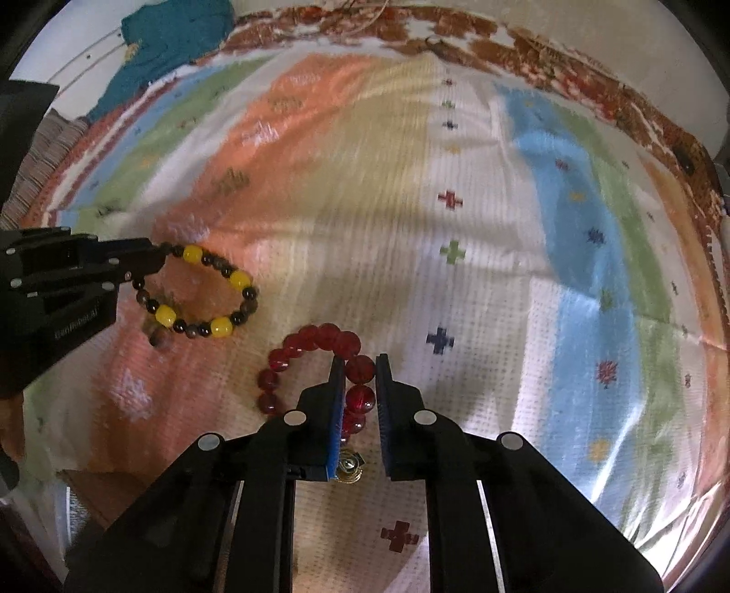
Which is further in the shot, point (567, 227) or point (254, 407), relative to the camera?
point (567, 227)

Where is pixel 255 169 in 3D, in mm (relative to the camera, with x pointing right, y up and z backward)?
(-97, 114, -216)

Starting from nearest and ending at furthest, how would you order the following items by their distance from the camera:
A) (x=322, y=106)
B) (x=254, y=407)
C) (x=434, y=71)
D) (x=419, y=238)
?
(x=254, y=407)
(x=419, y=238)
(x=322, y=106)
(x=434, y=71)

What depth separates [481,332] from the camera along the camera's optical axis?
0.512 ft

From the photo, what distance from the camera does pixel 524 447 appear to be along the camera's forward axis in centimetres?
6.2

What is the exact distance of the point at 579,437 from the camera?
5.09 inches

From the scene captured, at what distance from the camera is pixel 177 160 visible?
0.23 meters

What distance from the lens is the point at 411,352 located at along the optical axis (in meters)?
0.15

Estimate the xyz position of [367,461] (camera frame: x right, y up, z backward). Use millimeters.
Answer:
(2, -87, -131)

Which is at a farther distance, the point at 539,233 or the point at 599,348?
the point at 539,233

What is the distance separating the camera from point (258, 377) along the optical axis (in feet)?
0.49

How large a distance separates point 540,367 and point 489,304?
0.176 ft

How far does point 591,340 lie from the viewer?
0.15 m

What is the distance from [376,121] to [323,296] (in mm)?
195

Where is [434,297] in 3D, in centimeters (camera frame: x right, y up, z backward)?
(4.2, 0.1, -16.6)

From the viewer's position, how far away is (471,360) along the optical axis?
15.2 centimetres

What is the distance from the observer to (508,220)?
7.52 inches

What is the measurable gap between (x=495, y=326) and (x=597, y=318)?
9.8 centimetres

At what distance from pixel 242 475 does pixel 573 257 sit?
0.25m

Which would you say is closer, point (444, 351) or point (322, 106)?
point (444, 351)

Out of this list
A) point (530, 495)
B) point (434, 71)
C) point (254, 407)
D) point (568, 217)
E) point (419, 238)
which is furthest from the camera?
point (434, 71)

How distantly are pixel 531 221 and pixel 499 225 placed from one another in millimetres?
35

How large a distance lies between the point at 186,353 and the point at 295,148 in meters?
0.19
